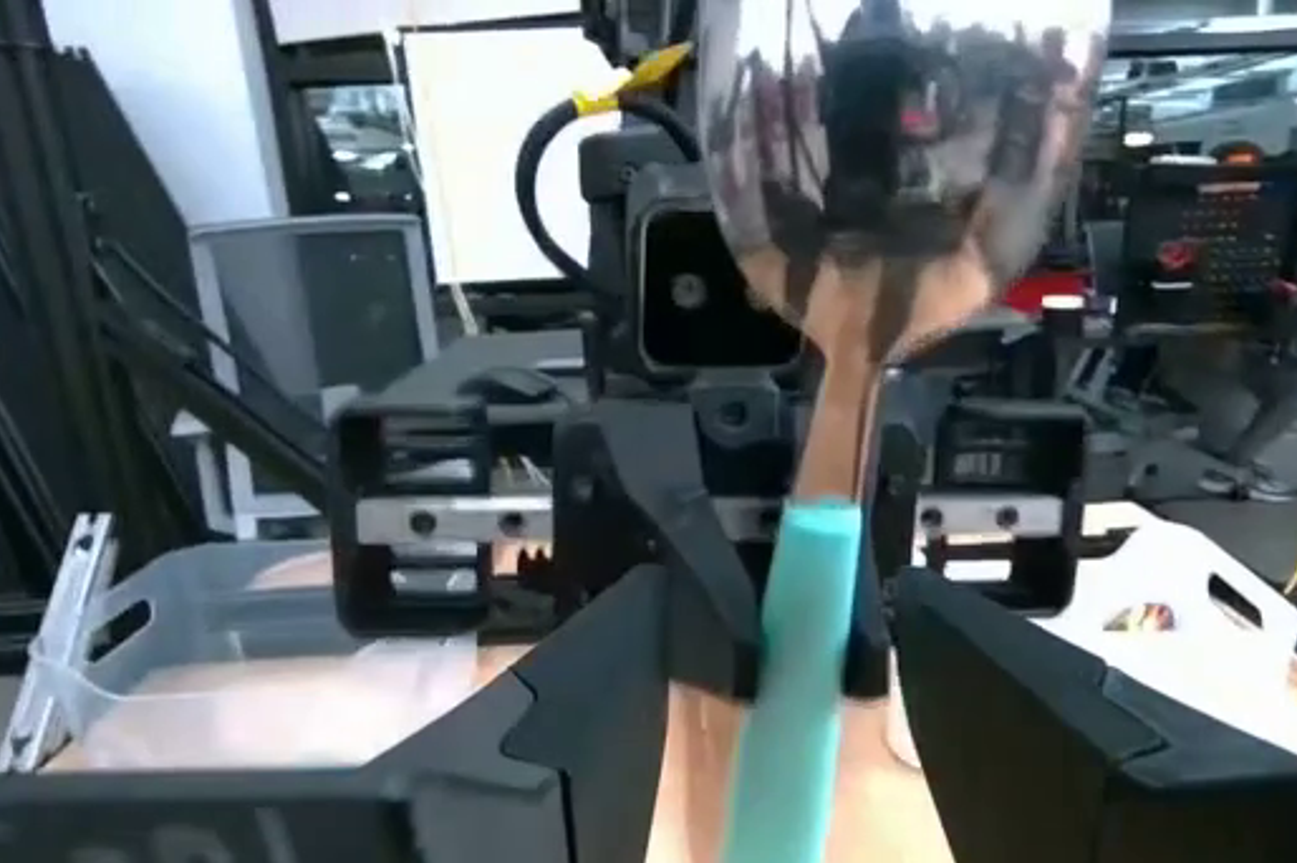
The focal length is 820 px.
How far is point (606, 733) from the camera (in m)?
0.068
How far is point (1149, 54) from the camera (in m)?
3.562
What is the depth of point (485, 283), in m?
2.932
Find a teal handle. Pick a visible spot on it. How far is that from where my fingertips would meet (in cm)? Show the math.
Where the fingertips would meet: at (794, 592), depth ≈ 10.9 cm
Teal handle: at (786, 760), depth ≈ 12.7 cm
Ahead = object depth − fingertip depth = 12.7 − 10.9 = 1.8 cm
Right of the fingertips ≈ 0.0 cm
Down from the fingertips ≈ 2.9 cm
Straight-line distance = √(ahead² + right² + down²) = √(1.8² + 0.0² + 2.9²) = 3.4 cm
